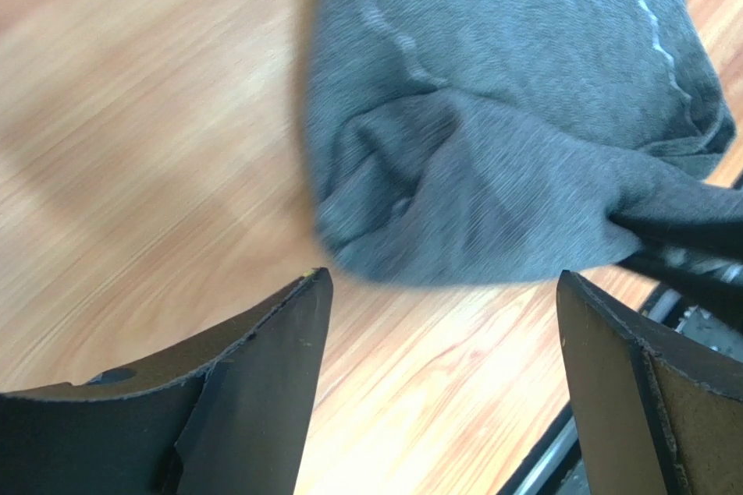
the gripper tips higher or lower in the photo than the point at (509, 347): Higher
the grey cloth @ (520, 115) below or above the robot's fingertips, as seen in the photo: Above
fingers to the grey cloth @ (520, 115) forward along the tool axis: 0.071 m
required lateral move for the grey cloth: Right
